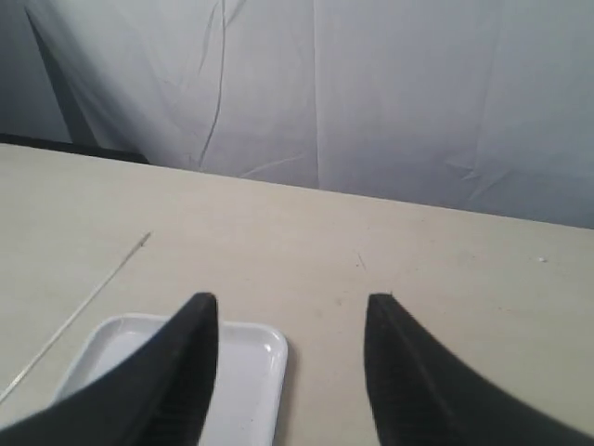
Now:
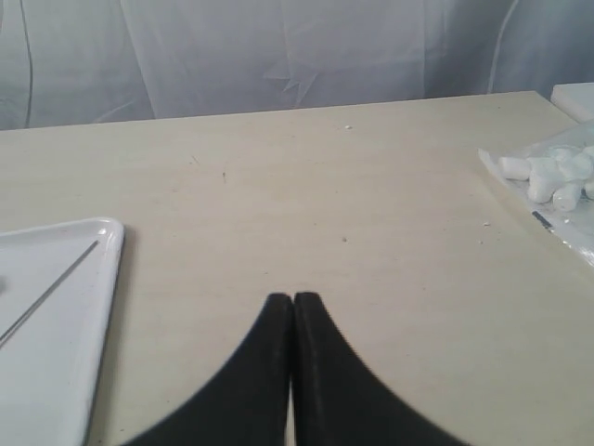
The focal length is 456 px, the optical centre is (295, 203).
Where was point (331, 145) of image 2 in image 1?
[520, 283]
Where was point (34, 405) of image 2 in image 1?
out of view
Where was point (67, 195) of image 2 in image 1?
[236, 277]
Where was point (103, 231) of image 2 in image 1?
[268, 348]
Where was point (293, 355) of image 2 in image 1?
on the gripper
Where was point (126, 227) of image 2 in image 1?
[289, 346]
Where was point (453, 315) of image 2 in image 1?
out of view
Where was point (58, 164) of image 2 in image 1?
[230, 231]
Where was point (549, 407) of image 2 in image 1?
out of view
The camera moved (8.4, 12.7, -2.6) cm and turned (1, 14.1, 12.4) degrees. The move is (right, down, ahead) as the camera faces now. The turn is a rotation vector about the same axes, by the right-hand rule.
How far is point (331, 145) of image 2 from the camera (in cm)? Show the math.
Same point in image 1: (520, 283)
Lens distortion: small
Corrected for the turn = (520, 283) rotated by (-1, -14.1, -12.4) degrees = (406, 249)
Parallax in y = 249 - 145 = 104 px
Pixels from centre = 249 - 203 = 46 px
Depth = (focal length × move down - pixels from centre × move ahead) / parallax = (456 × 12.7 - 46 × (-2.6)) / 104 = (5791.2 - (-119.6)) / 104 = 5910.8 / 104 = 56.8 cm
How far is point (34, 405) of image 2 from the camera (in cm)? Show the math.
Same point in image 1: out of view, so can't triangulate
Depth by eye ≈ 29.4 cm
